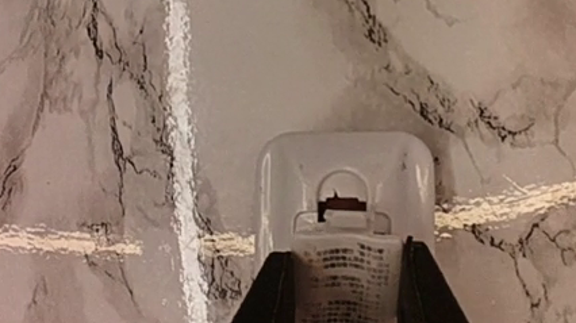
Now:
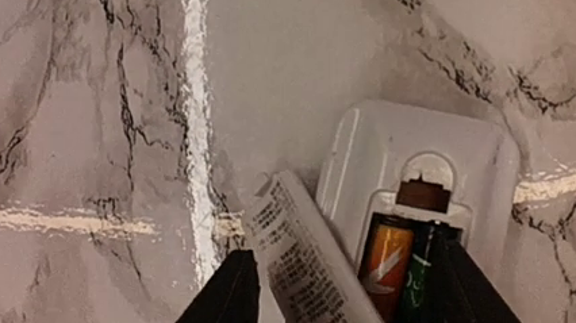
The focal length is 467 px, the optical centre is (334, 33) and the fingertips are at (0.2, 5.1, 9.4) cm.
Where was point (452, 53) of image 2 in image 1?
[416, 87]
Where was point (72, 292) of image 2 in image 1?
[68, 310]
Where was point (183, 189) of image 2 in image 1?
[170, 214]
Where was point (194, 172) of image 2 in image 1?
[180, 198]
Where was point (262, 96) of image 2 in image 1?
[242, 128]
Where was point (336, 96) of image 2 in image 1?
[310, 129]
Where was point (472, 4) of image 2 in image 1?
[436, 40]
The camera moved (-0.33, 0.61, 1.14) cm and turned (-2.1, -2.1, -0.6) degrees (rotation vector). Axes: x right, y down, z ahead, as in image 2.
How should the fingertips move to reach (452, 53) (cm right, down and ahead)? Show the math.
Same point in image 1: (416, 87)
Lens distortion: small
Without the rotation = (416, 87) rotated by (2.1, 2.1, 0.6) degrees = (433, 71)
Shift in x = 433 - 452 = -19 px
Pixels from centre = 433 - 334 = 99 px
Depth = (focal length * move right - pixels from centre * move ahead) / shift = (467 * (-0.33) - 99 * 1.14) / (-19) = (-154.11 - 112.86) / (-19) = -266.97 / (-19) = 14.1 cm
Right of the camera = (x - centre x) * depth / focal length = (452 - 334) * 14.1 / 467 = 3.6 cm
Down from the camera = (y - centre y) * depth / focal length = (53 - 33) * 14.1 / 467 = 0.6 cm
Offset = (right, down, depth) - fingertips = (3.6, 0.6, 14.1) - (0.2, 5.1, 9.4) = (3.4, -4.5, 4.7) cm
Between the fingers? no
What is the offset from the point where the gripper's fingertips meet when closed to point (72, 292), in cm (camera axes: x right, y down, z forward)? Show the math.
Same point in image 1: (68, 310)
Lens distortion: too large to triangulate
Depth ~ 12.0 cm
Right of the camera ~ -8.6 cm
Down from the camera ~ 8.5 cm
Offset = (right, down, depth) - fingertips = (-8.6, 8.5, 12.0) - (0.2, 5.1, 9.4) = (-8.8, 3.4, 2.6) cm
Between the fingers? no
